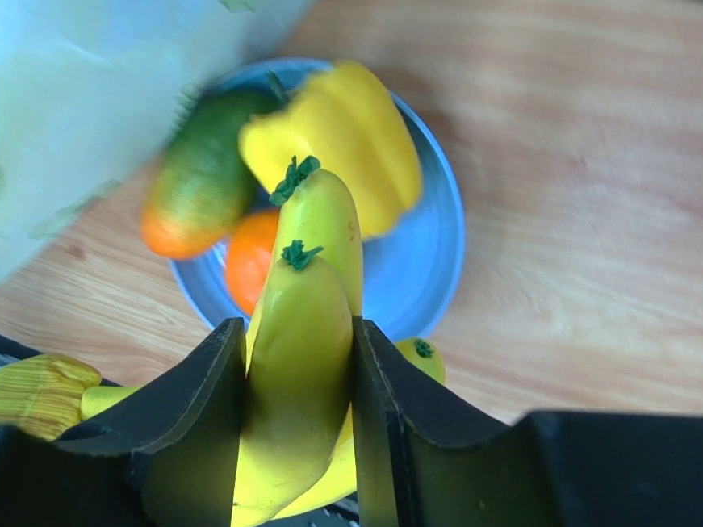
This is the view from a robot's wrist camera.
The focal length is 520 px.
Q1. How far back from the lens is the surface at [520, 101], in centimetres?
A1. Around 29.3 cm.

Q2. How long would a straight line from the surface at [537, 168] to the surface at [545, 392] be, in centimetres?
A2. Straight line: 13.9 cm.

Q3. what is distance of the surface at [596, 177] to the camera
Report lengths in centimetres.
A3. The surface at [596, 177] sits about 29.4 cm away.

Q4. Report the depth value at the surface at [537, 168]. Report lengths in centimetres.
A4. It's roughly 30.0 cm from the lens.

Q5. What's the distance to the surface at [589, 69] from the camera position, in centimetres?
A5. Approximately 28.0 cm.

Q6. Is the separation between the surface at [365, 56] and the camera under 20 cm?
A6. no

